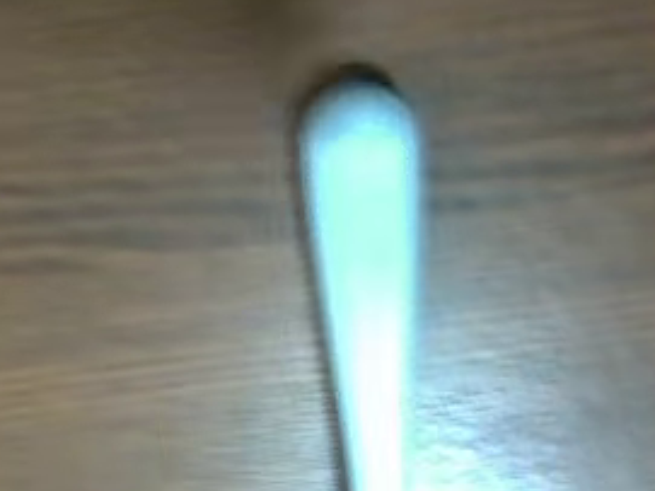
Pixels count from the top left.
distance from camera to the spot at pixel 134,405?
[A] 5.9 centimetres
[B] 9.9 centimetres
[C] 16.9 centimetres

C

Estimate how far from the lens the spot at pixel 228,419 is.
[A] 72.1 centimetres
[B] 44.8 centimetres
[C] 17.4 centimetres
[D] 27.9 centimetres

C

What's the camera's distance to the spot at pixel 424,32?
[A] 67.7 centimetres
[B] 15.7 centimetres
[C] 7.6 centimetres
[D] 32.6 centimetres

B

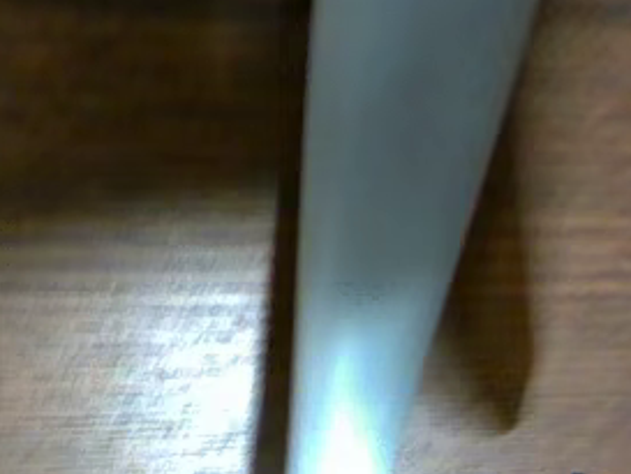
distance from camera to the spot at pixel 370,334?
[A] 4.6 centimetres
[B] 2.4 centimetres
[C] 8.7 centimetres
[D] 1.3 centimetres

C

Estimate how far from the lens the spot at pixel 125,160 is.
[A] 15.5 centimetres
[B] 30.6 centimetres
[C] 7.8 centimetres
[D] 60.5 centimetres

C

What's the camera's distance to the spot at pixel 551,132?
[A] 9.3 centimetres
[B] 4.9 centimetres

A

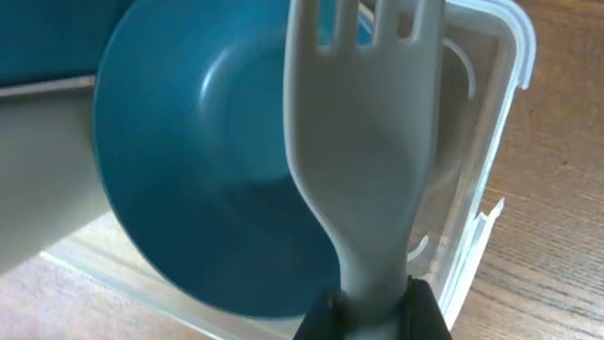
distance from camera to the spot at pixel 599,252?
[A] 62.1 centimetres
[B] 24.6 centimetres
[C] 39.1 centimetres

B

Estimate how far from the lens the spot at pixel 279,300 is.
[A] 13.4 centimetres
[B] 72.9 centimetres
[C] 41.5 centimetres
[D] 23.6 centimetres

D

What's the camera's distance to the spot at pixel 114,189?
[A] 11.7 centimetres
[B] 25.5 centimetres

B

